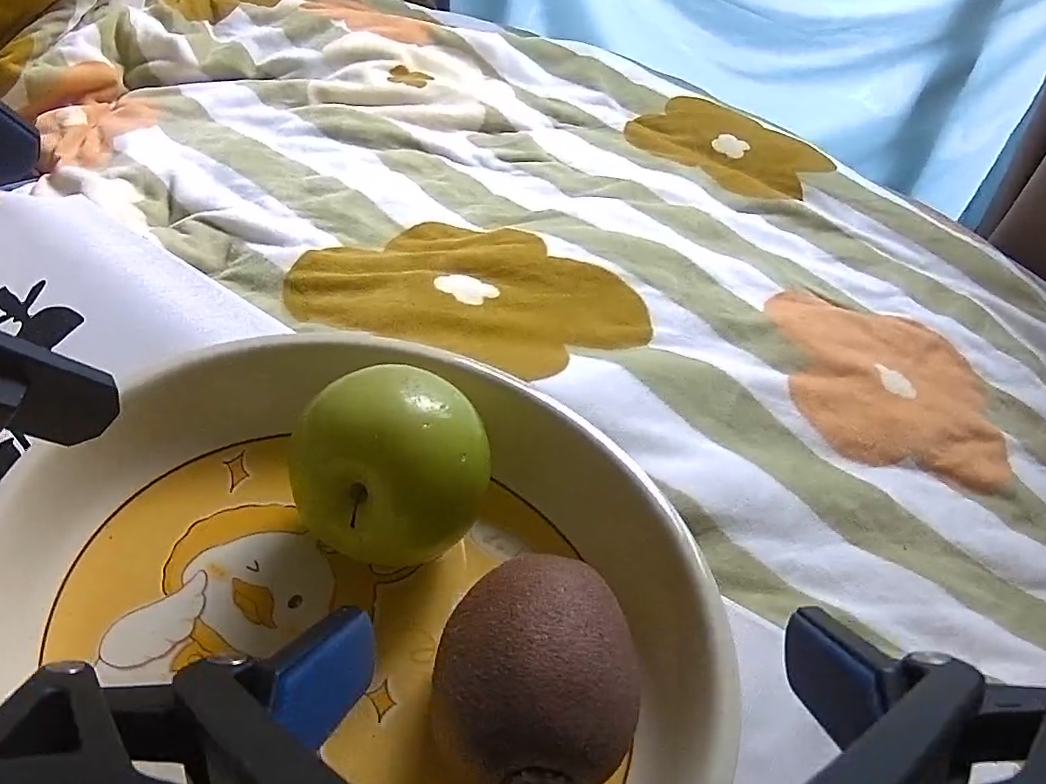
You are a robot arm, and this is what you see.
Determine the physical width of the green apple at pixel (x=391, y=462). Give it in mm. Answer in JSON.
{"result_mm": 54}
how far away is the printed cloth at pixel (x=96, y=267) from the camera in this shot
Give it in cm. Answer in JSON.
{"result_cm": 27.4}
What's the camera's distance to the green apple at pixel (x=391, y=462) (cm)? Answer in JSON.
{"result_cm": 18.1}
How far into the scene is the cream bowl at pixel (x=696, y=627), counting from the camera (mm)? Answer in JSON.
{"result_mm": 188}
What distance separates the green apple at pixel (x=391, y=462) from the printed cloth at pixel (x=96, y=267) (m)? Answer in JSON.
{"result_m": 0.207}
